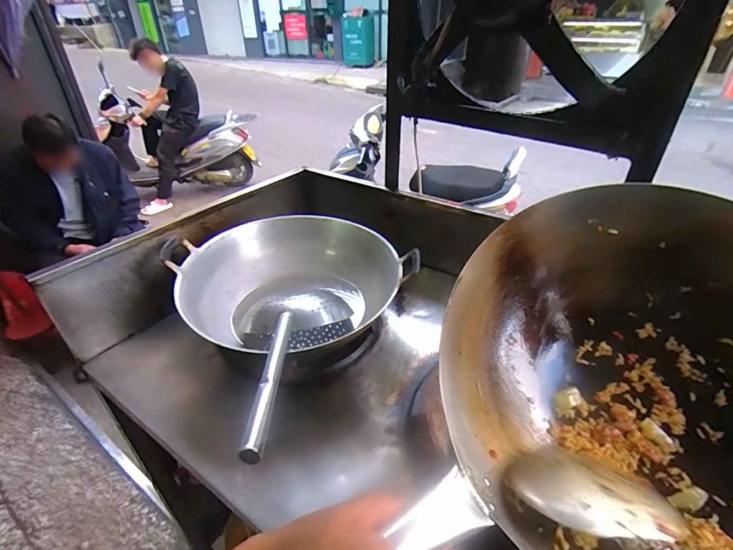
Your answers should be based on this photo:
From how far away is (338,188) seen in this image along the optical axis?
0.89 meters

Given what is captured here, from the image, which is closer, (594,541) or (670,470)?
(594,541)

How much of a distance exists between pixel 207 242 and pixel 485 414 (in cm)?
61.0

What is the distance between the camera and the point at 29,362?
5.406 feet

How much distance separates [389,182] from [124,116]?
2.15 metres

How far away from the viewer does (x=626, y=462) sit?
37.9 cm

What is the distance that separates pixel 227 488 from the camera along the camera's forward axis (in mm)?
528

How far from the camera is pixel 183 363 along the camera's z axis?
2.361 feet

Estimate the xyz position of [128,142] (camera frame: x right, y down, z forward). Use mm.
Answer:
(-1490, -828, 2465)

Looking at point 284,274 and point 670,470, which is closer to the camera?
point 670,470

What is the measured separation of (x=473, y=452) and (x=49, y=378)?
1929 mm

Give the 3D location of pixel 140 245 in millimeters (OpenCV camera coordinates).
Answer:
(-403, -53, 702)

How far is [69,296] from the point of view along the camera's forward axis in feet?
2.09

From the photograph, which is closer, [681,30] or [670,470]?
[670,470]

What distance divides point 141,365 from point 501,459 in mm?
628

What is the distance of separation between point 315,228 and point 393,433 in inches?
18.48

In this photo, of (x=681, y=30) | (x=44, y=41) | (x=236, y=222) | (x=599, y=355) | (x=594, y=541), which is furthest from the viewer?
(x=44, y=41)

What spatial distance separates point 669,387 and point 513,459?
185 mm

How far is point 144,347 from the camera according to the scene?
722mm

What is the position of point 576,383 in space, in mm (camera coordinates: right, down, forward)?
(224, 116, 421)

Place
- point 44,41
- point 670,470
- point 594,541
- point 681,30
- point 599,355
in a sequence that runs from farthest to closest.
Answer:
point 44,41 > point 681,30 > point 599,355 > point 670,470 > point 594,541

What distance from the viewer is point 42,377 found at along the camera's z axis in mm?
1609

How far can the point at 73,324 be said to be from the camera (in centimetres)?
66.2
